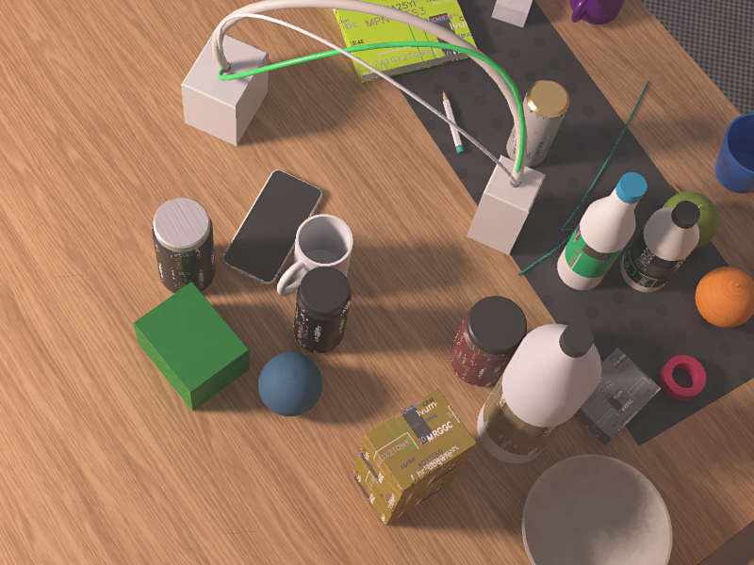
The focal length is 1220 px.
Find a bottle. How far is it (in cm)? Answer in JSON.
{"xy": [601, 234], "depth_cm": 140.1}
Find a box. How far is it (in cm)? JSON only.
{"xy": [412, 456], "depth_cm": 125.5}
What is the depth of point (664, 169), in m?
1.615
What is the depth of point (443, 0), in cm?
166.2
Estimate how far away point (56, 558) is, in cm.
134.7
